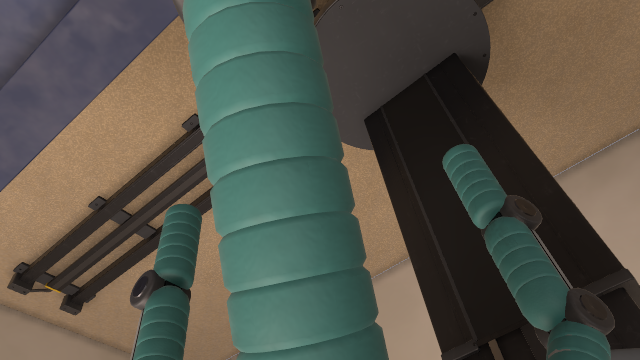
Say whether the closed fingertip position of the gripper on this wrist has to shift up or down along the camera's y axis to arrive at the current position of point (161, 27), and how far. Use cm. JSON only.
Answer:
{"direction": "up", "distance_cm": 10.6}

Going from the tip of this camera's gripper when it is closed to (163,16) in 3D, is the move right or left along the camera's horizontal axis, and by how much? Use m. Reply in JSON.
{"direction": "left", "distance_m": 0.125}

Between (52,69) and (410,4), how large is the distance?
0.717 metres

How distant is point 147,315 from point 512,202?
13.6 cm

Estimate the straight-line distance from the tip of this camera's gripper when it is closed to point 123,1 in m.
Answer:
0.271

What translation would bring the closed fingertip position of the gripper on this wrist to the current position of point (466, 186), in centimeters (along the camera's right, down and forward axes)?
(6.4, 2.7, 0.1)

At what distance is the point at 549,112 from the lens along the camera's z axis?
4.725ft

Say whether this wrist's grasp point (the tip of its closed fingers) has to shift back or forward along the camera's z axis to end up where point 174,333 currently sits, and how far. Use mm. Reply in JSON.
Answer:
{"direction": "back", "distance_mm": 24}

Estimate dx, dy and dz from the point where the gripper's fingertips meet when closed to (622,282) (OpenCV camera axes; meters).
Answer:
(0.363, 0.145, 0.351)

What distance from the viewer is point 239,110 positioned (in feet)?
0.152

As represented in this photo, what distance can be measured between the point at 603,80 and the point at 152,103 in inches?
53.75

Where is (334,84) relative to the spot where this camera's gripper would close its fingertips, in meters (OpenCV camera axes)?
(0.039, -0.193, 0.835)

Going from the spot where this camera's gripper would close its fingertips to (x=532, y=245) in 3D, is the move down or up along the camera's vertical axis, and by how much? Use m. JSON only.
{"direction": "down", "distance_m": 0.046}

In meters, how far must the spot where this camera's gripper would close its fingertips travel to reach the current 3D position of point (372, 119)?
0.899

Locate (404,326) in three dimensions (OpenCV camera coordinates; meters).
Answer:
(0.319, 0.553, 1.681)

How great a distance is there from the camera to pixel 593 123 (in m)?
1.490

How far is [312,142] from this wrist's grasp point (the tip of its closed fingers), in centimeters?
13.0

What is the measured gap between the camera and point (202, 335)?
6.753 feet

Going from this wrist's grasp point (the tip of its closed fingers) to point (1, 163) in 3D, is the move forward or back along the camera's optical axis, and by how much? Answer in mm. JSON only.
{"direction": "forward", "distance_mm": 274}

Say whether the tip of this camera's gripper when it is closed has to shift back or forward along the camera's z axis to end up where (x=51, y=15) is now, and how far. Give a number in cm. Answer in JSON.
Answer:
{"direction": "forward", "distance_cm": 21.2}
